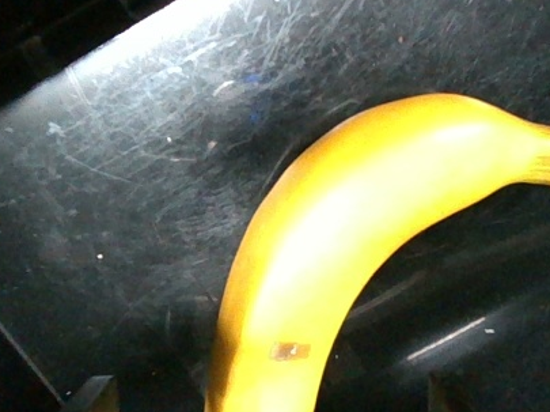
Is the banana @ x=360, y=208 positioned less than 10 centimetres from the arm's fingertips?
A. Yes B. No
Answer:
A
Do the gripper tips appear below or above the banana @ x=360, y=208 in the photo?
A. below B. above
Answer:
A
